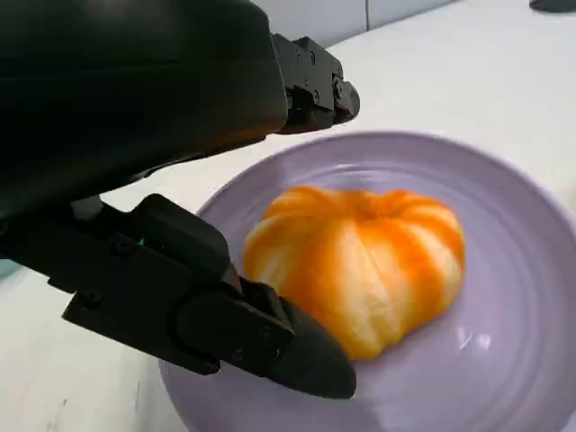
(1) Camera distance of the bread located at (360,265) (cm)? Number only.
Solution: 13.7
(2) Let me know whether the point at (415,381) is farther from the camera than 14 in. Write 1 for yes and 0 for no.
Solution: 0
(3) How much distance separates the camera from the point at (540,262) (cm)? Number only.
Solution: 15.7
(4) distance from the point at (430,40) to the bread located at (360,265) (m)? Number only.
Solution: 0.286
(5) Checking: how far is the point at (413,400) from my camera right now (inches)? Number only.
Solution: 5.6
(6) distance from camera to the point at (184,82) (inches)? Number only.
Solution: 2.6
